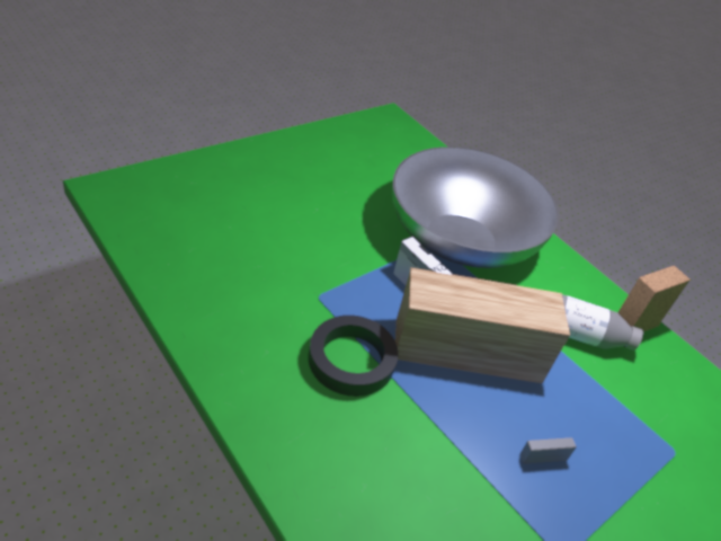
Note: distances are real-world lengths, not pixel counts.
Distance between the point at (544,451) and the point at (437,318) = 19.1 cm
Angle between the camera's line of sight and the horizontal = 43 deg
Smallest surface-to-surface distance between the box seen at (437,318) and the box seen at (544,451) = 9.7 cm
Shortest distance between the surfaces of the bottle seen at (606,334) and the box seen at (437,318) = 1.6 cm
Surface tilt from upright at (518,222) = 51 deg
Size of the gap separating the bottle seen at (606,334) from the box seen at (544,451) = 17.4 cm
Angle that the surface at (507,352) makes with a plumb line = 0 deg
